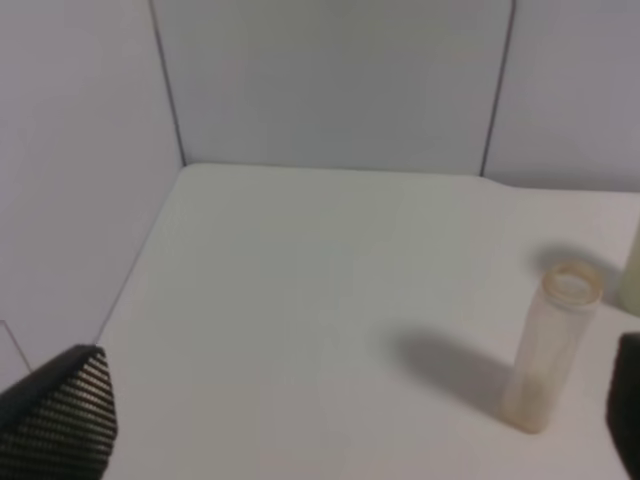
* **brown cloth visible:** N.
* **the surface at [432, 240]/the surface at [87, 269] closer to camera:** surface at [87, 269]
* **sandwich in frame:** N.
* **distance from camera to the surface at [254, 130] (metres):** 0.79
